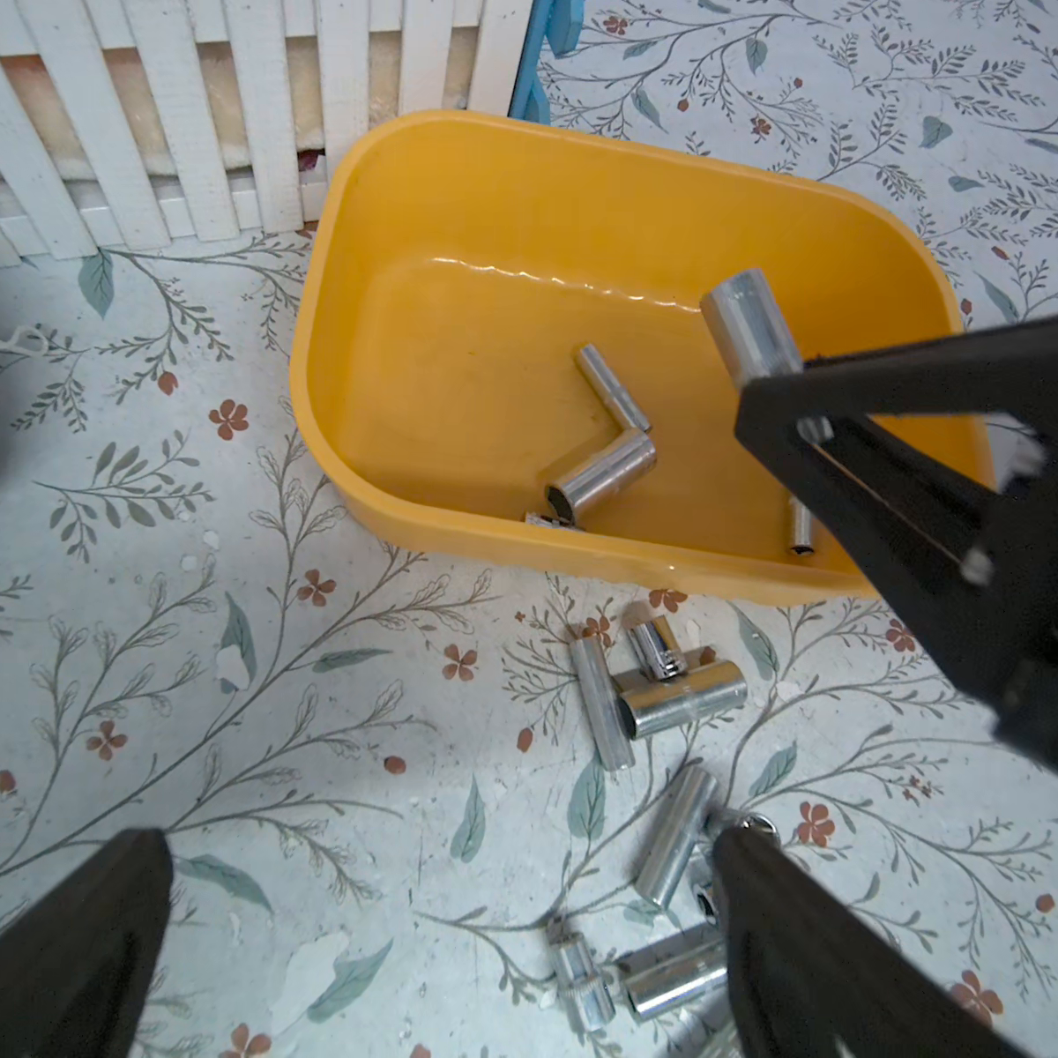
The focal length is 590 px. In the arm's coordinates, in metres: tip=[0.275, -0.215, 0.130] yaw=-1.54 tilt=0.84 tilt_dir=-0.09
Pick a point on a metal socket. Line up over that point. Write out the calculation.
Metal socket: at (626, 457)
Where the gripper would land: (415, 806)
Gap right in the picture ≈ 0.087 m
Gap up in the picture ≈ 0.126 m
Picture right, in the arm's axes = (cos(yaw), sin(yaw)) = (cos(-1.54), sin(-1.54)) = (0.031, -1.000)
Picture up, in the arm's axes = (-sin(yaw), cos(yaw)) = (1.000, 0.031)
Move = gap right · picture right + gap up · picture up = 0.087 · (0.031, -1.000) + 0.126 · (1.000, 0.031) = (0.129, -0.083) m
Goal = tip + move = (0.275, -0.215) + (0.129, -0.083) = (0.404, -0.298) m
Length of the move = √(0.129² + (-0.083)²) = 0.153 m
Lined up before the move (within 0.02 m)? 0.153 ≥ 0.02, so no
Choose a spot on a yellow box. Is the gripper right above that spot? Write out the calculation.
Yellow box: at (508, 240)
Where the gripper would land: (415, 806)
Gap right in the picture ≈ 0.038 m
Gap up in the picture ≈ 0.224 m
Picture right, in the arm's axes = (cos(yaw), sin(yaw)) = (cos(-1.54), sin(-1.54)) = (0.031, -1.000)
Picture up, in the arm's axes = (-sin(yaw), cos(yaw)) = (1.000, 0.031)
Move = gap right · picture right + gap up · picture up = 0.038 · (0.031, -1.000) + 0.224 · (1.000, 0.031) = (0.225, -0.031) m
Goal = tip + move = (0.275, -0.215) + (0.225, -0.031) = (0.500, -0.246) m
Length of the move = √(0.225² + (-0.031)²) = 0.227 m
Lined up (within 0.02 m)? 0.227 ≥ 0.02, so no
